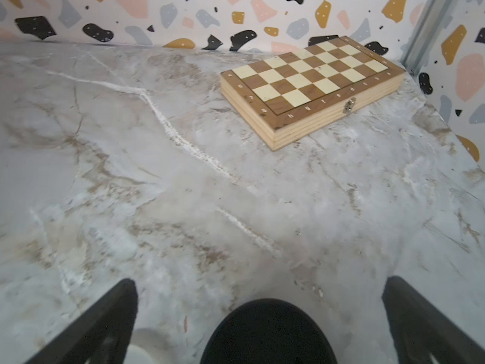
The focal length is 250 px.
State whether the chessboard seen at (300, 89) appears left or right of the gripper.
right
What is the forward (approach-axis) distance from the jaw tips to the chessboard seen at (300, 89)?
245 millimetres
